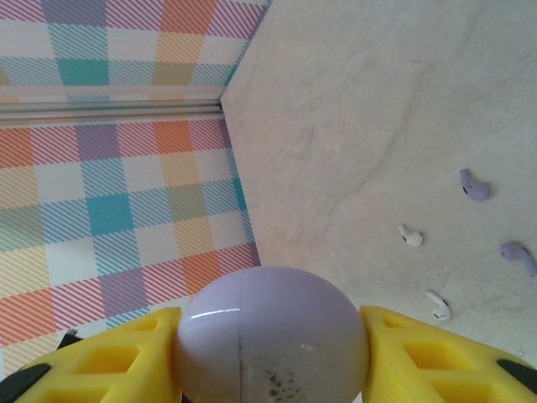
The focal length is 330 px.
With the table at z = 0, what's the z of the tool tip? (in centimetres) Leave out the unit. 26.5
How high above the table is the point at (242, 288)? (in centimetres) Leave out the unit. 27.7
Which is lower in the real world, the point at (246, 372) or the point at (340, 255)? point at (340, 255)
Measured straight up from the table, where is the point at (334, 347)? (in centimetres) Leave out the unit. 26.2
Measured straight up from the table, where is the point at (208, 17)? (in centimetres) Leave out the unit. 8.3
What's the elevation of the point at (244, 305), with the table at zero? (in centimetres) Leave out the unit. 27.8
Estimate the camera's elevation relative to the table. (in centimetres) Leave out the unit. 30.1
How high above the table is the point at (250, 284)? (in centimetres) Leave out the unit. 27.5
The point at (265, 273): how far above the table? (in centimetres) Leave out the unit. 27.0
